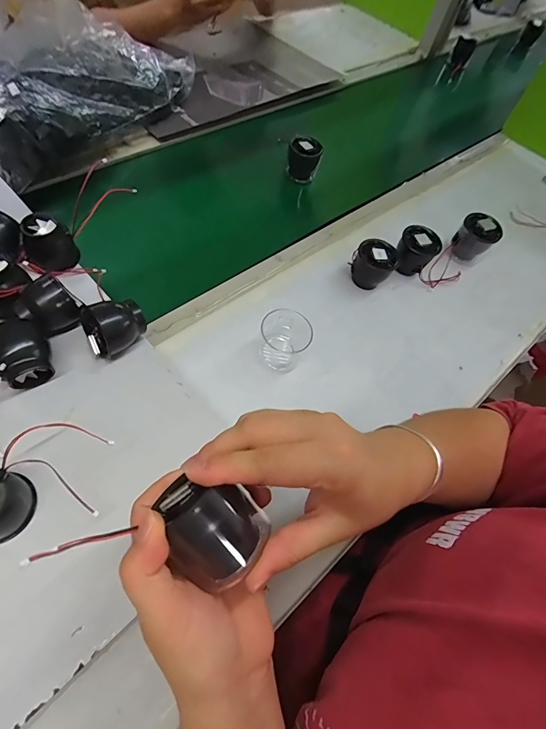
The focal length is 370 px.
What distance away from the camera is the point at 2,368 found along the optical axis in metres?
0.327

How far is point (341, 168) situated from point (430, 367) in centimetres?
91.5

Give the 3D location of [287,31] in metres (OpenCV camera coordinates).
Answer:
(0.033, -0.798, 0.905)

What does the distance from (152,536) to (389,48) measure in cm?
116.9

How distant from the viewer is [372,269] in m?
0.500

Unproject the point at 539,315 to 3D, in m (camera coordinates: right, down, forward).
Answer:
(0.404, -0.074, 0.581)

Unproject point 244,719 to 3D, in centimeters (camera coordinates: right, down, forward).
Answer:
(-1.5, 18.7, 19.2)

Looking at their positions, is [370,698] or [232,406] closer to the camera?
[370,698]

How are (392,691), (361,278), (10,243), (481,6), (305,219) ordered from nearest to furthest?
(392,691), (10,243), (361,278), (305,219), (481,6)

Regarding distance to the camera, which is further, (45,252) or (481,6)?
(481,6)

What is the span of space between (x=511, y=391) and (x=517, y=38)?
1045mm

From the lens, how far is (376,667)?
231 millimetres

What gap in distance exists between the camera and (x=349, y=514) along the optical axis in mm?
212

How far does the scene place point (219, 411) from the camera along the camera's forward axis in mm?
431

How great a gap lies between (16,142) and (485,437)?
0.653 metres

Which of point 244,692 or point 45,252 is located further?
point 45,252

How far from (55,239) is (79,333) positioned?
126 millimetres

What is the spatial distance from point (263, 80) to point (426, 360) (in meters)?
0.699

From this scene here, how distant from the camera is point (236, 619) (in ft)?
0.685

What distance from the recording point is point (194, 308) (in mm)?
485

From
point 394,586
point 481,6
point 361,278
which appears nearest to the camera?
point 394,586

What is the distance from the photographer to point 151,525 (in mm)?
190

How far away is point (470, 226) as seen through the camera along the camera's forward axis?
0.568 m
